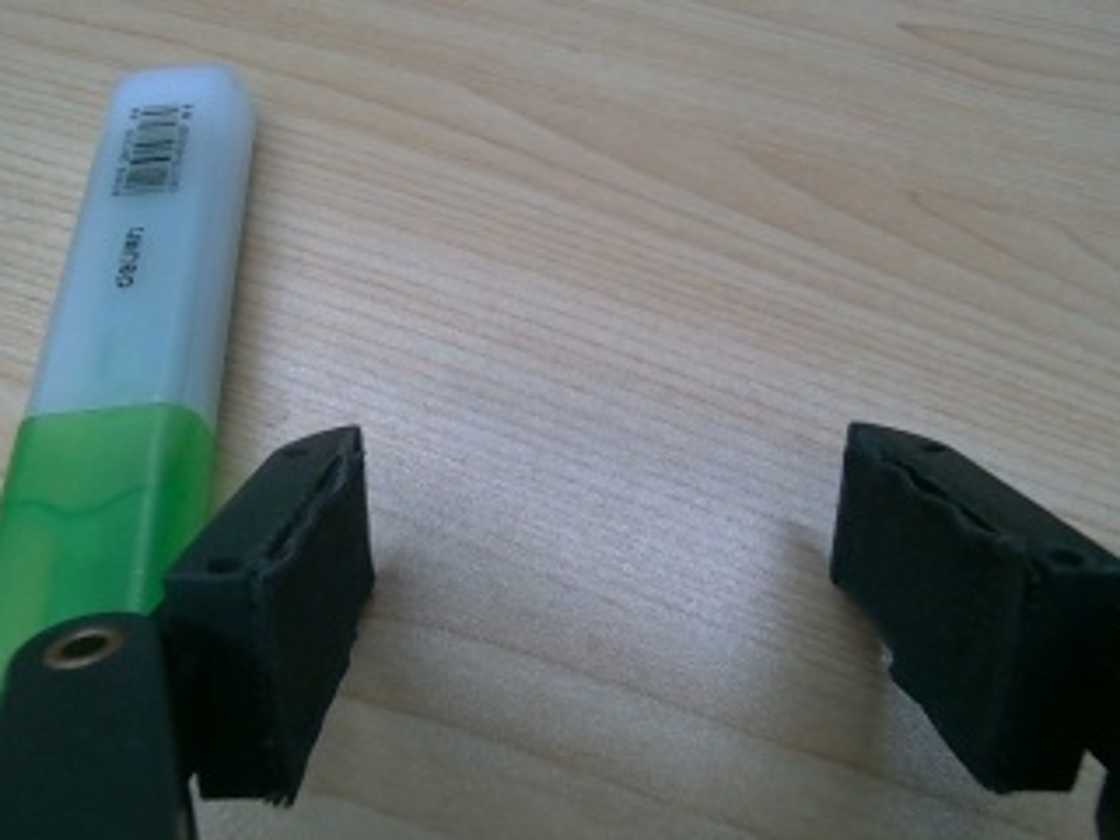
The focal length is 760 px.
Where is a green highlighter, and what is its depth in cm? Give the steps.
Location: (103, 502)
Edge pixels: (33, 386), (212, 435)
Apparent span = √((212 − 33)² + (435 − 386)²) = 186 px
Physical span ≈ 2.5 cm
Distance = focal length × physical span / apparent span = 760 × 2.5 / 186 = 10.2 cm
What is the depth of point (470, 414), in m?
0.12
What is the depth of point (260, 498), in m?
0.07
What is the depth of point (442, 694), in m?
0.10
